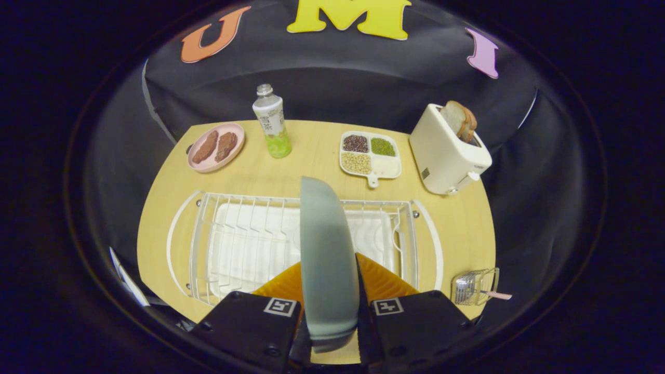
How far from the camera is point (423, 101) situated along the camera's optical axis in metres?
0.453

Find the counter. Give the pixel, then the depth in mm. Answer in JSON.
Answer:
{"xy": [311, 167], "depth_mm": 413}

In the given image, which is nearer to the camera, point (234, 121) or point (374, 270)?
point (374, 270)

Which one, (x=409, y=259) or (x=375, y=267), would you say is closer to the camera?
(x=375, y=267)

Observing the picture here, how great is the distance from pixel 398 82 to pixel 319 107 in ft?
0.968

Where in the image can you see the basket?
[474,286]

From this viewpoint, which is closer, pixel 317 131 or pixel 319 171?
pixel 319 171

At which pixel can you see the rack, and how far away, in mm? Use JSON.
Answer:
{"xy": [249, 244], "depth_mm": 286}

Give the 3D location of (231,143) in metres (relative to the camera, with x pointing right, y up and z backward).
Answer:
(-0.322, 0.169, -0.416)

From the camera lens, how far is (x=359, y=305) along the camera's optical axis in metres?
0.072

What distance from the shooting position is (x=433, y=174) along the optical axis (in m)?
0.346

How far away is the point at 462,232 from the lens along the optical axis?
13.73 inches

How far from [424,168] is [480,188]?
32.5cm

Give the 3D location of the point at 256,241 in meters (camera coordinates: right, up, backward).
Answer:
(-0.161, -0.115, -0.293)

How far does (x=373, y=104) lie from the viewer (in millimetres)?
499

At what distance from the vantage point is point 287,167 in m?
0.406

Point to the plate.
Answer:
[327,259]

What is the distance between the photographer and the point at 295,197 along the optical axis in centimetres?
35.6

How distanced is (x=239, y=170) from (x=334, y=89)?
410 millimetres

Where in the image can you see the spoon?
(495, 295)

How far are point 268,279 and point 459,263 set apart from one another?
0.439 meters

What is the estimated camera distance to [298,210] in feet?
1.100
